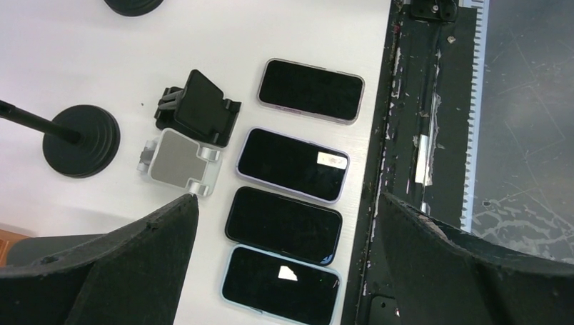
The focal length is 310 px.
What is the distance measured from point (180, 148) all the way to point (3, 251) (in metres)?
0.262

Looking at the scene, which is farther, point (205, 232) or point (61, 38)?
point (61, 38)

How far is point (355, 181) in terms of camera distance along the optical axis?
0.429 meters

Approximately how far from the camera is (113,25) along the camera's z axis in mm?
508

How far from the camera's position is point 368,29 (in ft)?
1.559

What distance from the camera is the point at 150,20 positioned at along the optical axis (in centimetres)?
50.5

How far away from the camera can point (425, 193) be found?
416 mm

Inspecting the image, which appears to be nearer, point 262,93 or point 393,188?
point 393,188

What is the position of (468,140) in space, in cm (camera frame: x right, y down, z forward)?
(25.5, -3.1, 42.7)

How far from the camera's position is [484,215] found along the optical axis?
1.329ft

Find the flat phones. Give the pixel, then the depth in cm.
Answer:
[286,210], 41.9 cm

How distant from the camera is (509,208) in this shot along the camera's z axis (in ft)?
1.327

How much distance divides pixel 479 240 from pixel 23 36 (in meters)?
0.696

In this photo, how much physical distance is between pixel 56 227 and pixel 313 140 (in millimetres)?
390

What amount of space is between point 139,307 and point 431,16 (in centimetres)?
53.0

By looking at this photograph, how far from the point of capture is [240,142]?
0.452 metres

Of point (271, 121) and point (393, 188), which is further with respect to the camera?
point (271, 121)

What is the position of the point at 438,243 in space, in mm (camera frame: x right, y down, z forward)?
(43, 23, 87)
